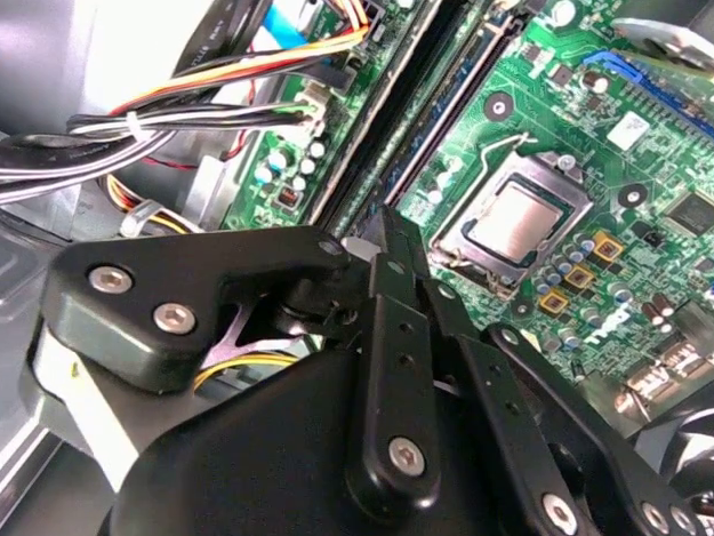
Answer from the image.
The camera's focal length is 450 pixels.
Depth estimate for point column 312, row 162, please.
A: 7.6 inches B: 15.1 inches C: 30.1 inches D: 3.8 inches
A: 7.6 inches
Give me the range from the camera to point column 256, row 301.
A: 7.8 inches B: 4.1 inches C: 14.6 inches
B: 4.1 inches
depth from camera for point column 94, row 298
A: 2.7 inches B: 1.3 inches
A: 2.7 inches
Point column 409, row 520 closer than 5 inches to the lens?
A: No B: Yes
B: Yes
